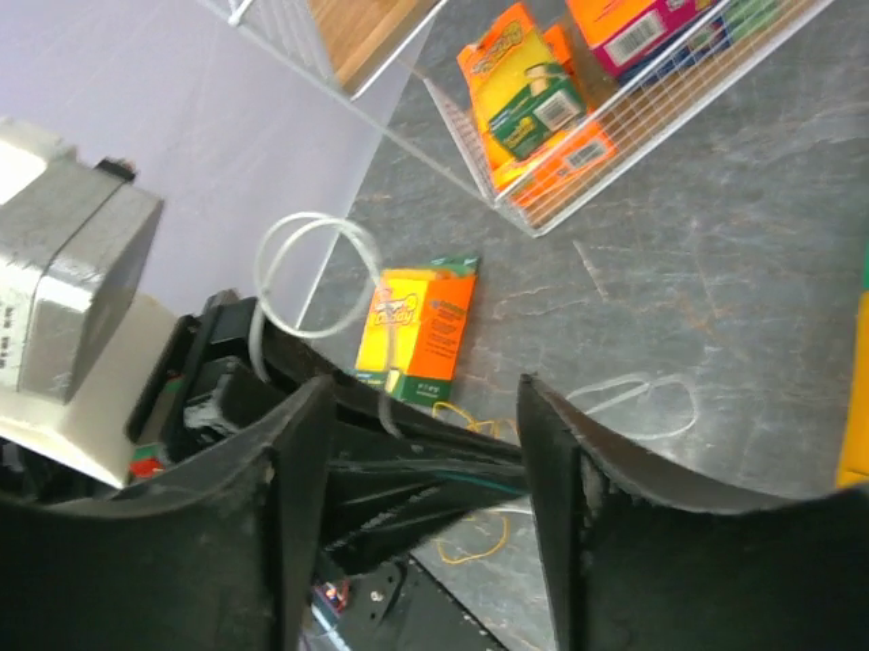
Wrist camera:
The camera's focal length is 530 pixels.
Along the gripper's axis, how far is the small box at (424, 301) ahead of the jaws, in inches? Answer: 9.7in.
